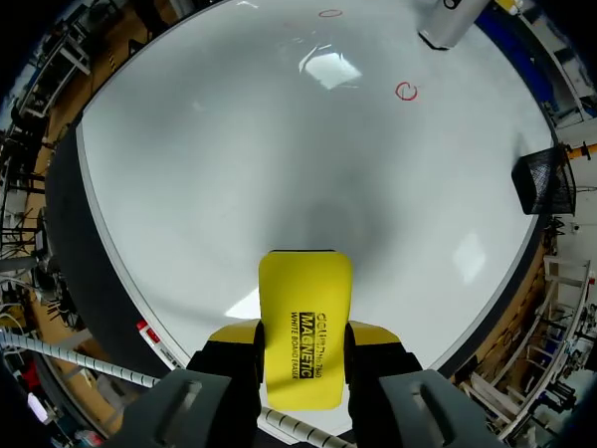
Prompt: What is the distance between the camera and the spot at pixel 146,292 in cm? Just the number.
Response: 15.6

Prompt: How far off is the spot at pixel 289,403 from the spot at pixel 391,335 in cm? Just the number.
Response: 7.9

Prompt: If you measured straight from the spot at pixel 146,292 to the spot at pixel 201,343 with a ruler, what would you get in cm? Just the number.
Response: 7.3

